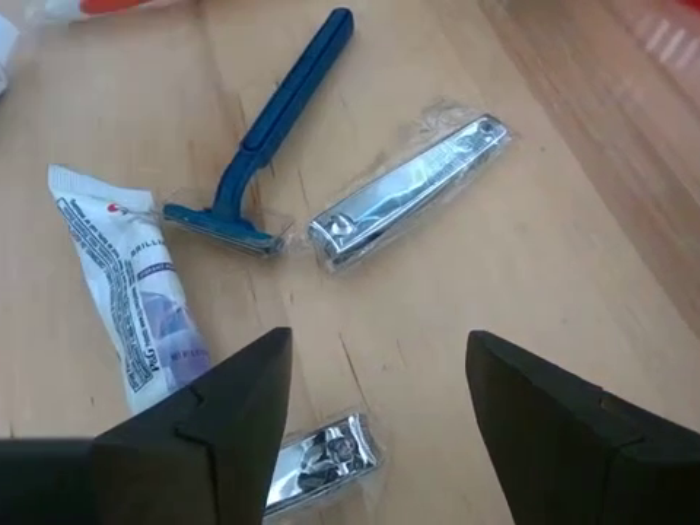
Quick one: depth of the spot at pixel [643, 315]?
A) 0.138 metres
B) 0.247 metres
A)
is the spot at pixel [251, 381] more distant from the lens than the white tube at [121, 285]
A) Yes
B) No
B)
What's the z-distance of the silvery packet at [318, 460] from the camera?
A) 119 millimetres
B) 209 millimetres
A)
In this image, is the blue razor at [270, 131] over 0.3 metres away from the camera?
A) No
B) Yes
A)
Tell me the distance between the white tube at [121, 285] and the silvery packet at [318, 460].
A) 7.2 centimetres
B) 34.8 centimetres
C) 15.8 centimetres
A)
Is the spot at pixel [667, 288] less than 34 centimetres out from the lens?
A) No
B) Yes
B)
